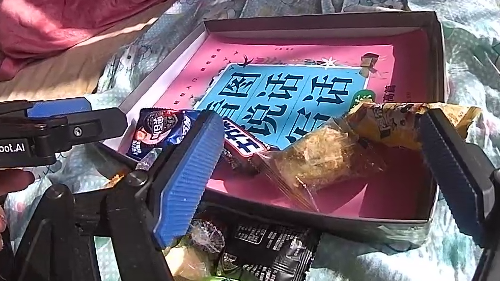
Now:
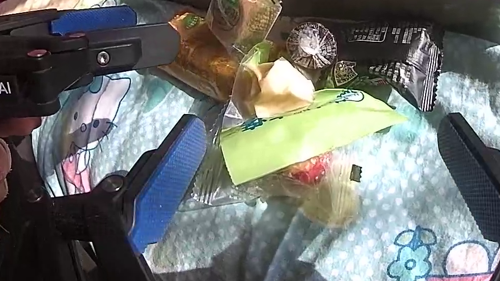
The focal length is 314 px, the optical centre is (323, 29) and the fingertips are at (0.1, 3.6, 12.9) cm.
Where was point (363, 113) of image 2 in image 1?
out of view
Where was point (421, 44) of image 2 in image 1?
[290, 251]
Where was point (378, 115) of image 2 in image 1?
out of view
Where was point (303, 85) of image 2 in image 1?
[194, 267]
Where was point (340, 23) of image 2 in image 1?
[235, 214]
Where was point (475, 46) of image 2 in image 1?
[348, 251]
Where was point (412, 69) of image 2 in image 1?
[278, 272]
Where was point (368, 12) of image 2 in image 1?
[256, 211]
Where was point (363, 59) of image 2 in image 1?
[241, 257]
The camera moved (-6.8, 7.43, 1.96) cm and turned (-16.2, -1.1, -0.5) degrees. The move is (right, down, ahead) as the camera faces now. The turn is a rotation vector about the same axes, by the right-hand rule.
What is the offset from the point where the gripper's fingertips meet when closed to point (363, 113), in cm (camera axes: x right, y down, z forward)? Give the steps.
Same point in image 1: out of view, so can't triangulate
Depth ≈ 13.1 cm
Right of the camera = (x - centre x) × depth / focal length = (363 - 323) × 13.1 / 314 = 1.7 cm
Down from the camera = (y - centre y) × depth / focal length = (113 - 29) × 13.1 / 314 = 3.5 cm
Offset = (right, down, depth) - fingertips = (1.7, 3.5, 13.1) - (0.1, 3.6, 12.9) = (1.6, -0.1, 0.2) cm
Between the fingers? yes
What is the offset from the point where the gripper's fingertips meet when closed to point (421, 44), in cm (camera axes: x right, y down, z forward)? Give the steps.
Same point in image 1: (290, 251)
Lens distortion: too large to triangulate
Depth ≈ 15.8 cm
Right of the camera ≈ 5.1 cm
Down from the camera ≈ 0.8 cm
Offset = (right, down, depth) - fingertips = (5.1, 0.8, 15.8) - (0.1, 3.6, 12.9) = (5.0, -2.8, 2.9) cm
Between the fingers? no
